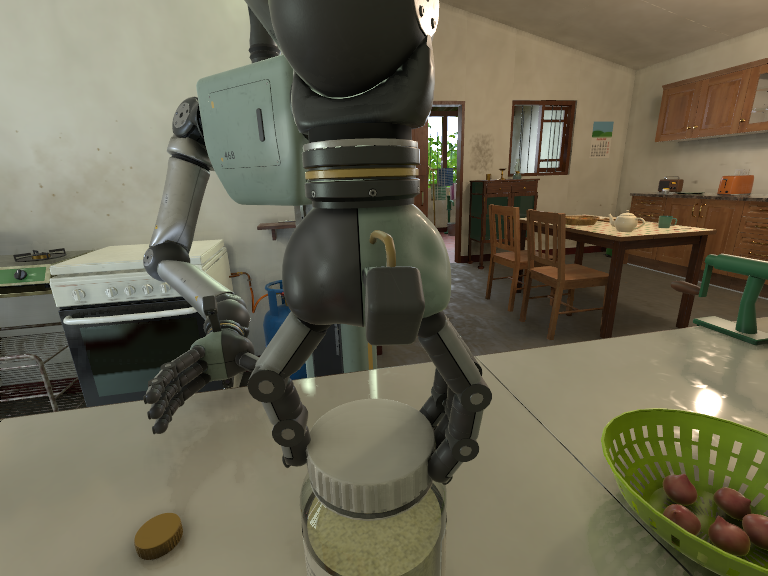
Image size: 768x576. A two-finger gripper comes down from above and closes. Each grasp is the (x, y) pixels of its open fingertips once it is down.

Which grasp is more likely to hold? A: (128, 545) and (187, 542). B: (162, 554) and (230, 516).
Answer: A

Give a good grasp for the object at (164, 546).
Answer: [[122, 559], [194, 520]]

